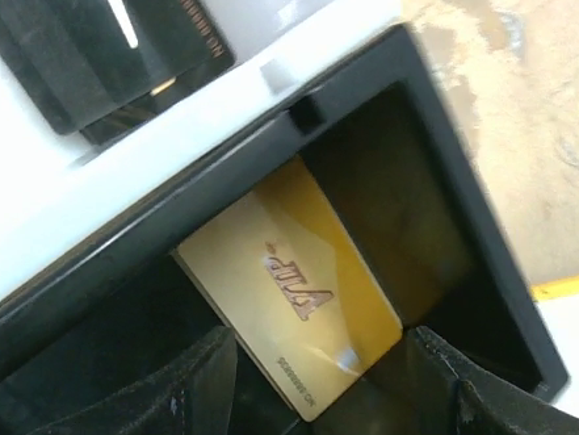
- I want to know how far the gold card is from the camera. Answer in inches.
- 7.2 inches
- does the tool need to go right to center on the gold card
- nope
